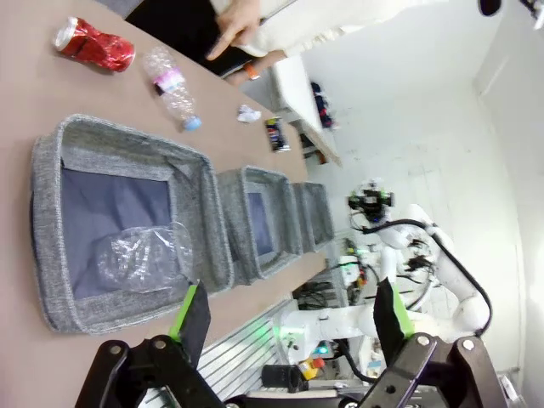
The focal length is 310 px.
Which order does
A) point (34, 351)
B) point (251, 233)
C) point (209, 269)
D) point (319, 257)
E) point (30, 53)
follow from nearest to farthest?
point (34, 351) → point (30, 53) → point (209, 269) → point (251, 233) → point (319, 257)

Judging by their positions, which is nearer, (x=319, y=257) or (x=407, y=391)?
(x=407, y=391)

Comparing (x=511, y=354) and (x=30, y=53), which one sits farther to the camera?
(x=511, y=354)

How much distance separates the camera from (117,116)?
41.7 cm

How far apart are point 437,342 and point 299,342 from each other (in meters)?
1.016

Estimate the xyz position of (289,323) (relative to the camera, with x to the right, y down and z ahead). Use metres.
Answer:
(0.049, 0.407, 1.041)

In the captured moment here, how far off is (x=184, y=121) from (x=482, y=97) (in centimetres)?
374.9

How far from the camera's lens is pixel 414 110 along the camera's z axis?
11.063ft

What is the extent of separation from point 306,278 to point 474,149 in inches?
126.34

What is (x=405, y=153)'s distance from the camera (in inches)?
135.47

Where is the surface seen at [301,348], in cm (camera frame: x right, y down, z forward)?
(9.2, 49.7, 101.9)

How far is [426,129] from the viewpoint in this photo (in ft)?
10.902

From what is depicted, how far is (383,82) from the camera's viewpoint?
122.35 inches

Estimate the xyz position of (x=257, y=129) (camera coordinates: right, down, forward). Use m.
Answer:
(-0.055, -0.235, 0.900)

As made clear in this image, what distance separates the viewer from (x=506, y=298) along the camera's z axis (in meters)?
2.924

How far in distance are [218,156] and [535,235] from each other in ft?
10.937

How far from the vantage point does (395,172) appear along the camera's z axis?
11.476 feet

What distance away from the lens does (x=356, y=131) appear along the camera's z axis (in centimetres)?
366.8

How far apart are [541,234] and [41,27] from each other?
3.586 metres

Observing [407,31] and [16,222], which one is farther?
[407,31]

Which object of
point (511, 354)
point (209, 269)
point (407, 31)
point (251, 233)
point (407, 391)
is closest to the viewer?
point (407, 391)

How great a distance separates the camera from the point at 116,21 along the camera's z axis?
1.389 ft

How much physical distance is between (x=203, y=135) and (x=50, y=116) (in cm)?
35.7
